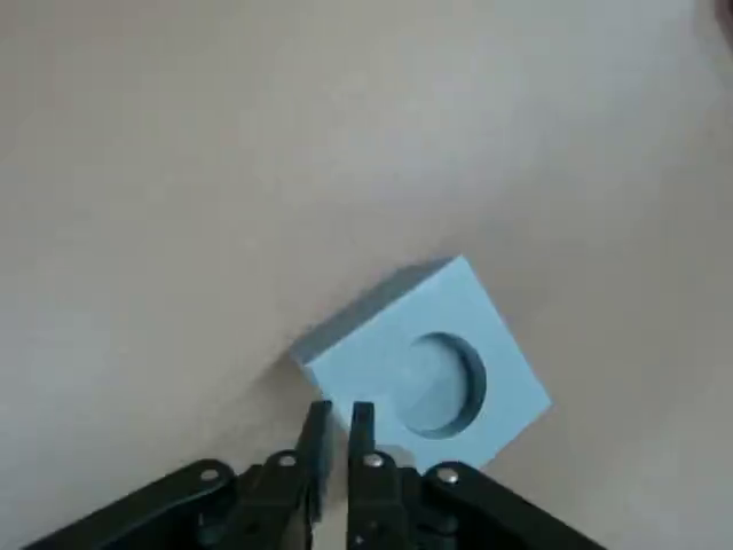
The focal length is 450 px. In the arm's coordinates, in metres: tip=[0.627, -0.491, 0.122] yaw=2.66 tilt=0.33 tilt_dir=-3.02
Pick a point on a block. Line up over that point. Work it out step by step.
Block: at (424, 346)
Spot straight below the gripper: (305, 375)
Error right in the image ≈ 0.052 m
Error up in the image ≈ 0.022 m
Image right, in the arm's axes = (cos(yaw), sin(yaw)) = (cos(2.66), sin(2.66)) = (-0.886, 0.463)
Image up, in the arm's axes = (-sin(yaw), cos(yaw)) = (-0.463, -0.886)
Move = error right * image right + error up * image up = 0.052 * (-0.886, 0.463) + 0.022 * (-0.463, -0.886) = (-0.056, 0.005) m
Target = tip + move = (0.627, -0.491) + (-0.056, 0.005) = (0.571, -0.486) m
Distance to move = sqrt((-0.056)^2 + 0.005^2) = 0.056 m
Lined up before the move (within 0.02 m)? 0.056 >= 0.02, so no
